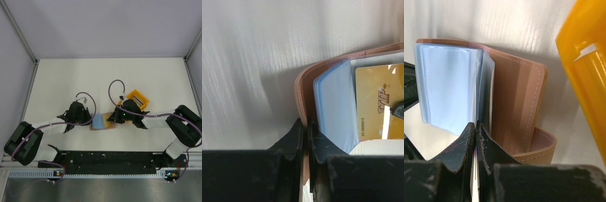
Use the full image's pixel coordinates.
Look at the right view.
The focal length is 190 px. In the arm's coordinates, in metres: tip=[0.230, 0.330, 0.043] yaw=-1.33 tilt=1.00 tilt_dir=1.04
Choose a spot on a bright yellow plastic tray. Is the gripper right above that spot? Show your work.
Bright yellow plastic tray: at (599, 80)
Spot straight below the gripper: (493, 119)
Gap right in the picture: about 0.085 m
Gap up in the picture: about 0.047 m
Picture right, in the arm's axes = (cos(yaw), sin(yaw)) = (cos(-1.33), sin(-1.33)) = (0.238, -0.971)
Picture up, in the arm's axes = (-sin(yaw), cos(yaw)) = (0.971, 0.238)
Move = gap right * picture right + gap up * picture up = 0.085 * (0.238, -0.971) + 0.047 * (0.971, 0.238) = (0.066, -0.071) m
Goal = tip + move = (0.230, 0.330) + (0.066, -0.071) = (0.296, 0.259) m
Length of the move = sqrt(0.066^2 + (-0.071)^2) = 0.097 m
Lined up (within 0.02 m)? 0.097 >= 0.02, so no
